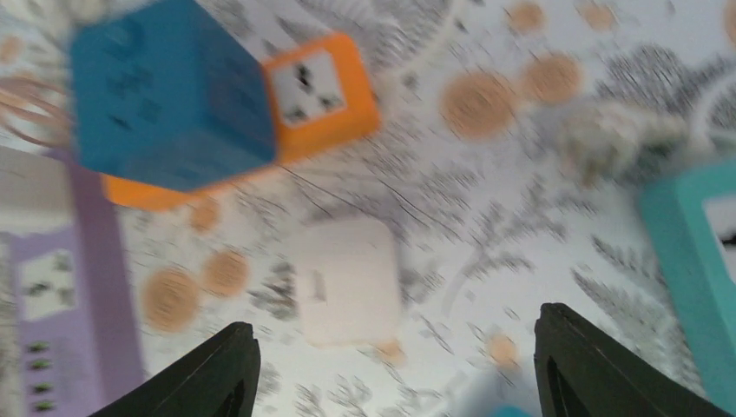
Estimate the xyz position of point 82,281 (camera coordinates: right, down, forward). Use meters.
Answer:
(-0.159, 0.039, 0.205)

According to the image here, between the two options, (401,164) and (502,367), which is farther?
(401,164)

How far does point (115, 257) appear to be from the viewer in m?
0.228

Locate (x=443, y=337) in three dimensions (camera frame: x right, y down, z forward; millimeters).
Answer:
(39, 65, 193)

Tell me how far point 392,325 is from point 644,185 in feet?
0.471

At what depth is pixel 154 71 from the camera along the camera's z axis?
0.138 m

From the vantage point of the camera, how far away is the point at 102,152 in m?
0.141

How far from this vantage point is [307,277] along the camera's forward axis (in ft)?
0.644

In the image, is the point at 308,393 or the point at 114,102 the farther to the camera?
the point at 308,393

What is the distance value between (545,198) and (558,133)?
1.42 inches

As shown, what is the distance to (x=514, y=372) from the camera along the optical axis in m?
0.184

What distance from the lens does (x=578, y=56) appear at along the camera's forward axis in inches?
7.88

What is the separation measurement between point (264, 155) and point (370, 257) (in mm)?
72

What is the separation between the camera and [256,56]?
0.785 feet

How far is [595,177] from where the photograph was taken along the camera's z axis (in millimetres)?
186

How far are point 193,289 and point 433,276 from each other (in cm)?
14.3

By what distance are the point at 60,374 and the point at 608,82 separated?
332mm

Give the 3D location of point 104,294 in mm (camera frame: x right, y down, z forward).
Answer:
(-153, 48, 213)

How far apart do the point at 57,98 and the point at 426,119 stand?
265mm

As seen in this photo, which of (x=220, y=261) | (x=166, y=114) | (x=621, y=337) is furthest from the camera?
(x=220, y=261)

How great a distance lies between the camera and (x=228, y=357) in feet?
0.261

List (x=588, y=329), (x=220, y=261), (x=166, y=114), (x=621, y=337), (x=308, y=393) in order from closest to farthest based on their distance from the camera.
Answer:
1. (x=588, y=329)
2. (x=166, y=114)
3. (x=621, y=337)
4. (x=308, y=393)
5. (x=220, y=261)
